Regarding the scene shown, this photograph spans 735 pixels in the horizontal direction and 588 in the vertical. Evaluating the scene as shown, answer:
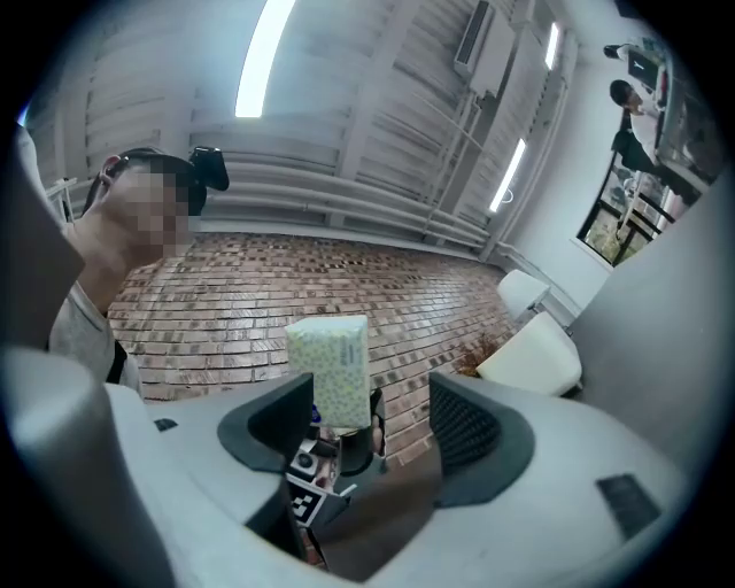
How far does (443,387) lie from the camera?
70mm

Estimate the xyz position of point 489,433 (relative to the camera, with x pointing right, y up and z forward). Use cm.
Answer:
(4.0, -4.7, 4.1)

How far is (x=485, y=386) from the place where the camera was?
59mm

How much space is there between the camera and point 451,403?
6.4cm

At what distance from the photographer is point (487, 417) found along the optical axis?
44 millimetres

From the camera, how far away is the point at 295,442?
6.7 centimetres

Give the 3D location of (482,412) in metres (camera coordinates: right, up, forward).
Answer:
(0.039, -0.042, 0.046)

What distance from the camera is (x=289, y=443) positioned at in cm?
6.3

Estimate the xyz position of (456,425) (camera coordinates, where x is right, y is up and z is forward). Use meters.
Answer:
(0.038, -0.058, 0.059)

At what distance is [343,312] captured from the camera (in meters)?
0.772

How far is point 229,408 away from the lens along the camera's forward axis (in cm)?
4.1

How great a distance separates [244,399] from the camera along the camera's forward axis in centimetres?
4.9
